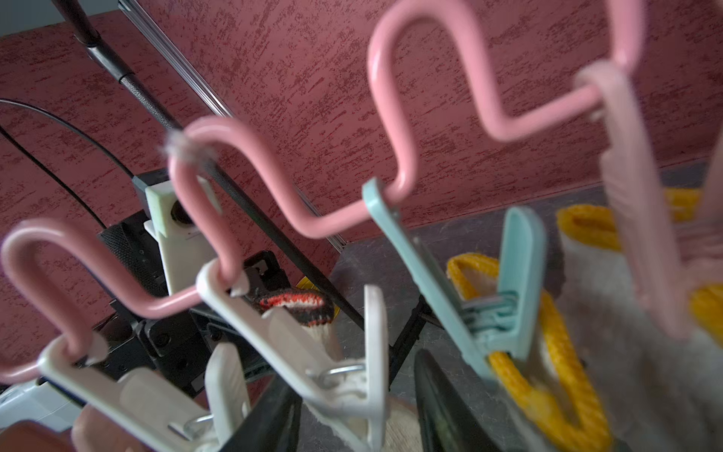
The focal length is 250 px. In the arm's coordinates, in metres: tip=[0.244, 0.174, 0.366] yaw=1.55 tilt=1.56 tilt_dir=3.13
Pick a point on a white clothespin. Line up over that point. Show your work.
White clothespin: at (307, 374)
Going straight down, the gripper lands at: (358, 365)
Gap right in the picture ≈ -0.008 m
Gap up in the picture ≈ -0.009 m
Picture right, in the arm's axes = (cos(yaw), sin(yaw)) = (cos(1.55), sin(1.55)) = (0.021, 1.000)
Picture up, in the arm's axes = (-sin(yaw), cos(yaw)) = (-1.000, 0.021)
Move = gap right * picture right + gap up * picture up = -0.008 * (0.021, 1.000) + (-0.009) * (-1.000, 0.021) = (0.009, -0.008) m
Target = tip + move = (0.244, 0.174) + (0.009, -0.008) = (0.253, 0.166) m
Distance to move = sqrt(0.009^2 + (-0.008)^2) = 0.012 m
Already lined up (within 0.02 m)? 0.012 < 0.02, so yes
